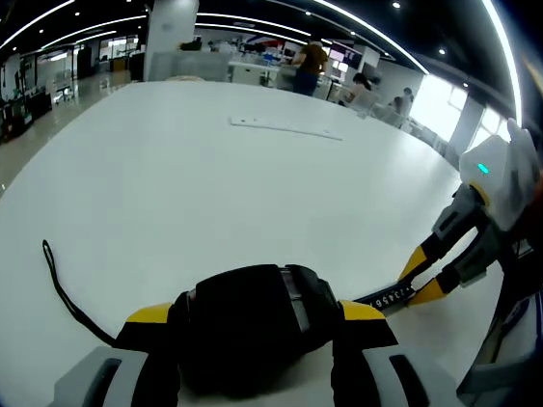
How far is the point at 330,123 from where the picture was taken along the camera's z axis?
623 mm

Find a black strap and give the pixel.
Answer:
[80,315]

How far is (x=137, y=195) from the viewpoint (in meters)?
0.200

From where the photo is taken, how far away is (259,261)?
180 millimetres

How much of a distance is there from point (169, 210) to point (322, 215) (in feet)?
0.590

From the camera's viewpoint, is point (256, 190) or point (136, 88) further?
point (136, 88)

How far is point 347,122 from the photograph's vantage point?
74.9 cm

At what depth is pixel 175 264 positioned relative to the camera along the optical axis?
0.155m

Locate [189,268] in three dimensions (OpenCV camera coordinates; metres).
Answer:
(-0.068, 0.054, 0.156)

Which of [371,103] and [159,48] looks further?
[159,48]

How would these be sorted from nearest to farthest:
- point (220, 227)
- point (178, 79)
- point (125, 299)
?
1. point (125, 299)
2. point (220, 227)
3. point (178, 79)

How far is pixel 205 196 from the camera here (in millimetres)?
227

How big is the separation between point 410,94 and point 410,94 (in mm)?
59

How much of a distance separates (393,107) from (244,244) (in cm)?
385.1

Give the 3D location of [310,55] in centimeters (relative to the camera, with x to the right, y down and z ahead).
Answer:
(52.5, -195.3, 216.3)

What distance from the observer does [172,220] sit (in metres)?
0.189

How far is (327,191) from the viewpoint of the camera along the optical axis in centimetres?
29.7

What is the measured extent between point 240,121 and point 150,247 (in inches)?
14.23
